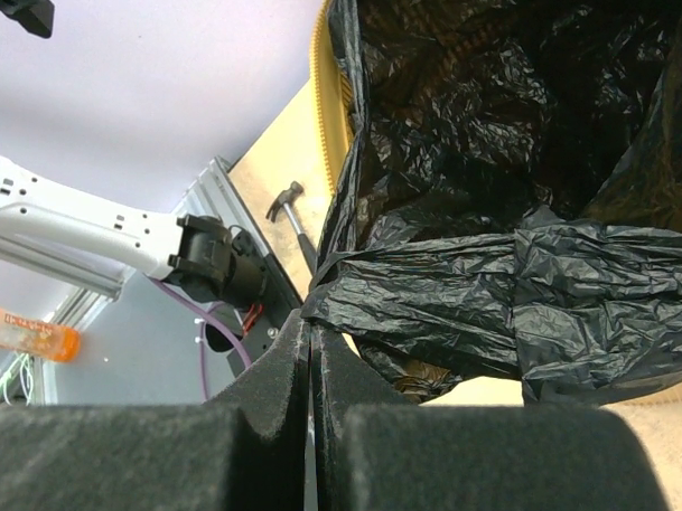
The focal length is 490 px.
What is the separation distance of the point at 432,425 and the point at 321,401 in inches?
1.87

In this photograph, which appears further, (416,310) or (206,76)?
(206,76)

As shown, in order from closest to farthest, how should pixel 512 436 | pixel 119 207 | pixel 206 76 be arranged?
pixel 512 436 < pixel 119 207 < pixel 206 76

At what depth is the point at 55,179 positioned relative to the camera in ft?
2.394

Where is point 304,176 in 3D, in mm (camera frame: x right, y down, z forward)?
(-53, -113, 692)

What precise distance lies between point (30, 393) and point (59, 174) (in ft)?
1.508

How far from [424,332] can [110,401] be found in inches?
29.80

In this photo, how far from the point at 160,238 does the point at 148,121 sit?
1.036 ft

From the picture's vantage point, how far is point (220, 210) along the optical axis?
76.9 centimetres

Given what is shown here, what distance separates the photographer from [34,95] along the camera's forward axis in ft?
2.115

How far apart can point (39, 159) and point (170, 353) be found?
350 mm

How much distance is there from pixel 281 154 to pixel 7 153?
1.299 ft

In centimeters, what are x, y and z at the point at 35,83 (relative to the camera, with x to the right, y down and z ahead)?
(-41.4, -23.4, 63.6)

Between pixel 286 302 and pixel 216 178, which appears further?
pixel 216 178

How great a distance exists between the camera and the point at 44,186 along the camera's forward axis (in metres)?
0.451

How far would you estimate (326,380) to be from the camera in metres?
0.088

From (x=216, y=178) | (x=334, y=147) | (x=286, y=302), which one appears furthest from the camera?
(x=216, y=178)

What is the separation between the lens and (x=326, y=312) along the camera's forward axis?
5.36 inches

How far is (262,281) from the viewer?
62.8 centimetres

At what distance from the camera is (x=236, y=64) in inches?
29.60

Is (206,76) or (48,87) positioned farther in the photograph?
(206,76)

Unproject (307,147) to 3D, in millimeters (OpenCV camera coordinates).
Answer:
(-50, -158, 712)

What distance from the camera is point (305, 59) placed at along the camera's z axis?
80.2 centimetres
